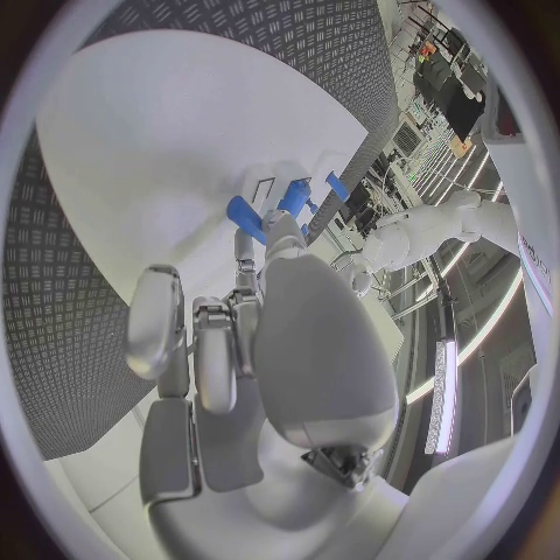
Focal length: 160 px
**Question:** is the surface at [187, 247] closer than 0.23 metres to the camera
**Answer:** Yes.

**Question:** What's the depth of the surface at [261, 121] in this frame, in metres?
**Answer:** Roughly 0.083 metres.

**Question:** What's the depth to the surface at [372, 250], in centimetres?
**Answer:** Roughly 33.4 centimetres.

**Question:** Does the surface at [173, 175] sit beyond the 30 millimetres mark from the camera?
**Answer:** Yes.

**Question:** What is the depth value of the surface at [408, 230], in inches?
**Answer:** Roughly 11.7 inches.

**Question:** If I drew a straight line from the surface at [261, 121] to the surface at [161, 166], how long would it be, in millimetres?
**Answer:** Roughly 66 millimetres.

